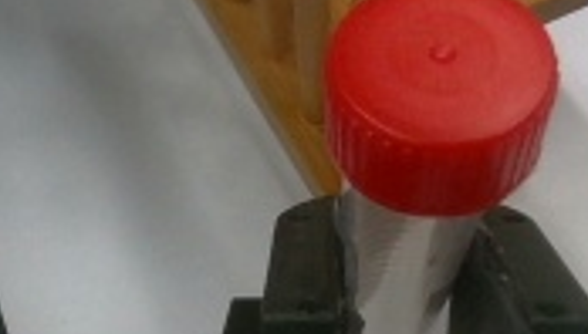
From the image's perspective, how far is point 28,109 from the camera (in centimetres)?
25.8

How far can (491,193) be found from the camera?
5.2cm

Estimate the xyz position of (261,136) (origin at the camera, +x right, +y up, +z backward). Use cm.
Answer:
(-1.0, 1.0, -24.8)

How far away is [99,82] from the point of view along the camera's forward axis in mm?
263

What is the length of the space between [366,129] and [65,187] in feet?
0.67

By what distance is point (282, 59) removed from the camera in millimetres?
243

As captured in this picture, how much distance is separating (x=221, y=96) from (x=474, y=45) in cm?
20.9

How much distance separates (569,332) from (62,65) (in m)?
0.23

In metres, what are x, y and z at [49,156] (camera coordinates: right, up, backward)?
(-0.080, 0.003, -0.246)

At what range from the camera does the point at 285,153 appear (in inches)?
9.46

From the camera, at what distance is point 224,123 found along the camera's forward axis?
252 millimetres

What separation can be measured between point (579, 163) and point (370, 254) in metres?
0.18

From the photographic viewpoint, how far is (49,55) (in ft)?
0.89

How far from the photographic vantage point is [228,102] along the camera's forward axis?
0.841 ft
